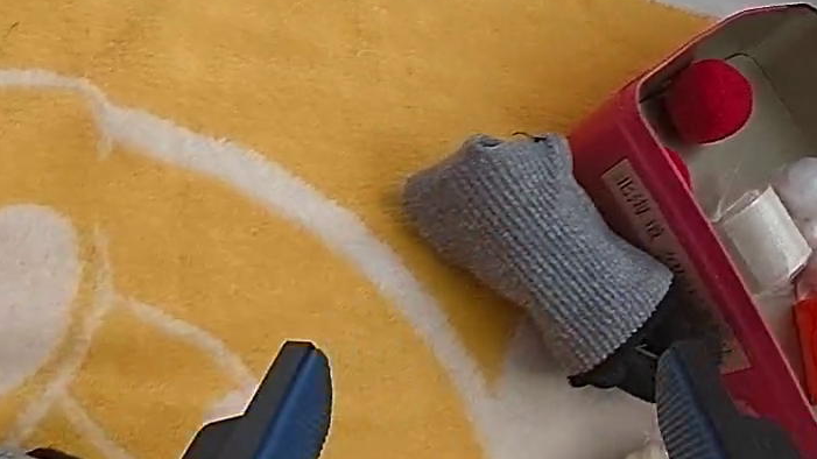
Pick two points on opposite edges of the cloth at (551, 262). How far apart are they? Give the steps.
Real span ~ 8.4 cm
Edges: (461, 146), (617, 347)
Span in pixels = sqrt((617 - 461)**2 + (347 - 146)**2) = 254 px
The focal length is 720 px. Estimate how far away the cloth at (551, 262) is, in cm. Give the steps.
Depth = focal length * real span / span in pixels = 720 * 8.4 / 254 = 23.8 cm
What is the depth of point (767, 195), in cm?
29.6
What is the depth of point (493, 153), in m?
0.23
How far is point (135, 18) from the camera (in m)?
0.24
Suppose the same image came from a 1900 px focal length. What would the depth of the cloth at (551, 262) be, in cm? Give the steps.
Depth = focal length * real span / span in pixels = 1900 * 8.4 / 254 = 62.8 cm
